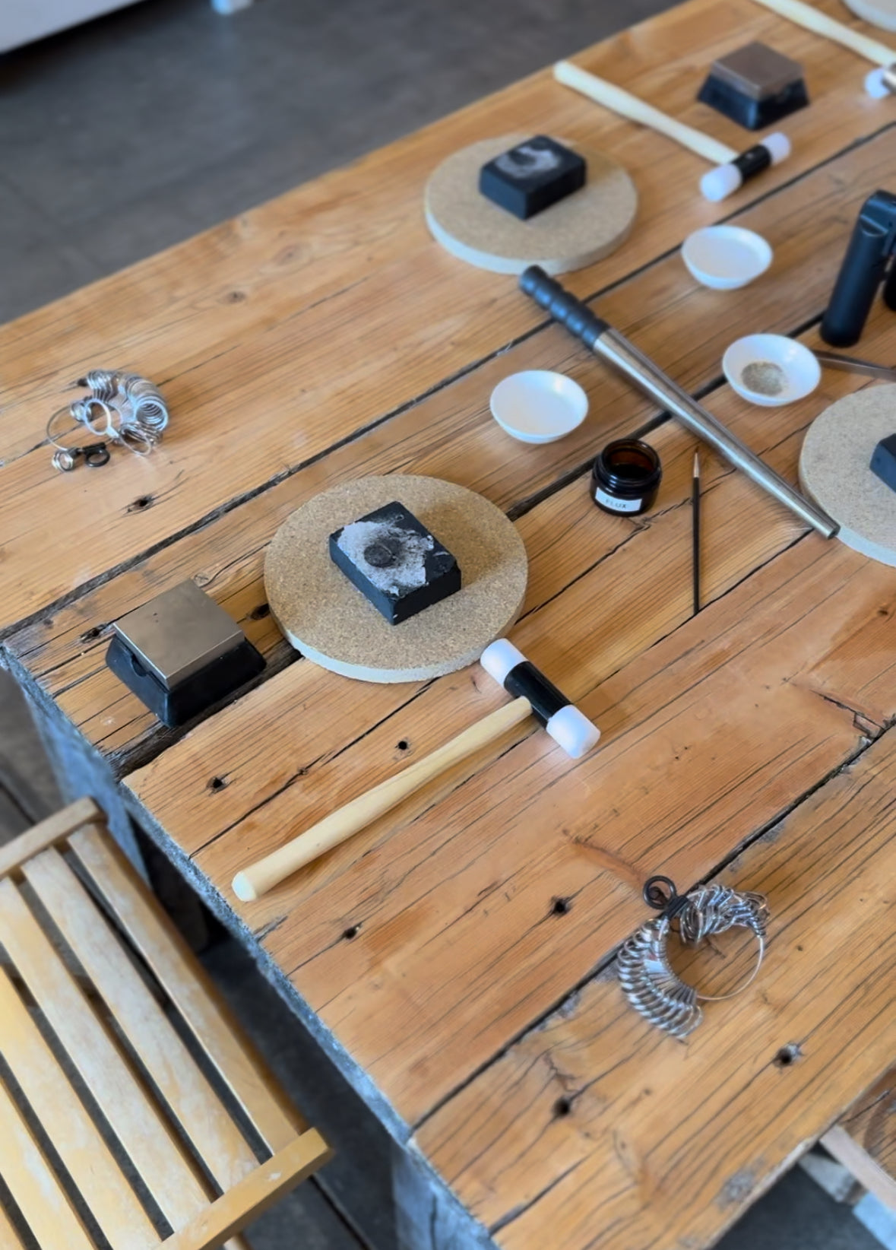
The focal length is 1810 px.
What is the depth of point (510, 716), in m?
1.117
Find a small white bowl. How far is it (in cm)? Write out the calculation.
Location: (539, 405)
Endpoints: (490, 405), (587, 407)
Size in pixels = sqrt((587 - 490)**2 + (407 - 405)**2) = 97 px
Real size ~ 7.0 cm
Depth = focal length * real size / size in pixels = 1810 * 7.0 / 97 = 130.6 cm
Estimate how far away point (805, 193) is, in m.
1.467
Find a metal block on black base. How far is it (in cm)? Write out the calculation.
Location: (182, 654)
Endpoints: (109, 646), (264, 663)
Size in pixels = sqrt((264 - 109)**2 + (663 - 646)**2) = 156 px
Real size ~ 9.7 cm
Depth = focal length * real size / size in pixels = 1810 * 9.7 / 156 = 112.5 cm
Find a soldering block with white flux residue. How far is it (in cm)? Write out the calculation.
Location: (395, 561)
Endpoints: (343, 526), (446, 597)
Size in pixels = sqrt((446 - 343)**2 + (597 - 526)**2) = 125 px
Real size ~ 8.0 cm
Depth = focal length * real size / size in pixels = 1810 * 8.0 / 125 = 115.8 cm
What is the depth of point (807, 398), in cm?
132.1
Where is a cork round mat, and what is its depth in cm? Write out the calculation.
Location: (358, 621)
Endpoints: (267, 594), (527, 569)
Size in pixels = sqrt((527 - 267)**2 + (594 - 569)**2) = 261 px
Real size ~ 17.0 cm
Depth = focal length * real size / size in pixels = 1810 * 17.0 / 261 = 117.9 cm
